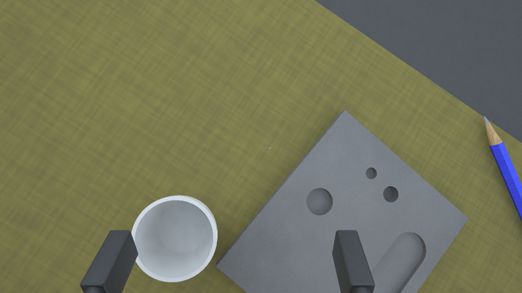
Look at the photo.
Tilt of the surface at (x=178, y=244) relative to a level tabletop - 0 deg
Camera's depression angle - 82 deg
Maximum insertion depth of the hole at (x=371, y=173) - 5 millimetres
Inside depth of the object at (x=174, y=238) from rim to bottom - 33 millimetres
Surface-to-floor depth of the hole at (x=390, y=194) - 8 millimetres
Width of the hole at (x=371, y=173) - 8 millimetres
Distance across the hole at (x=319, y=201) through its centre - 18 millimetres
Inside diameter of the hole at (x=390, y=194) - 11 millimetres
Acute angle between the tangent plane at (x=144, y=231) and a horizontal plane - 83 deg
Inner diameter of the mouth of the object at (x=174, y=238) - 42 millimetres
